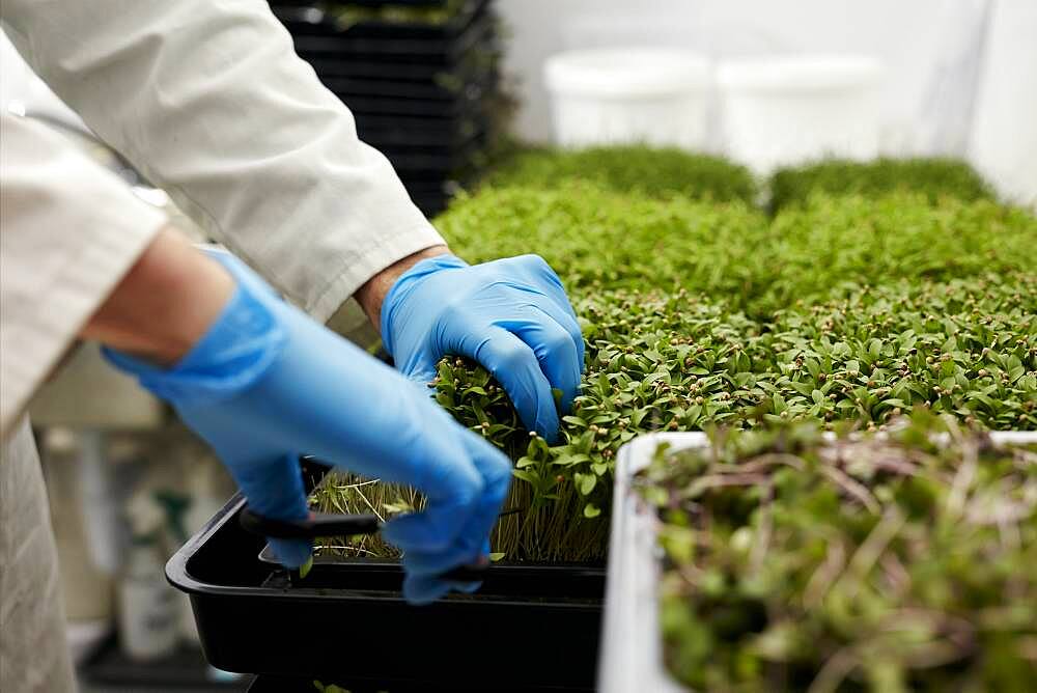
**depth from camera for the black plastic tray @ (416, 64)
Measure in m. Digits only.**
1.65

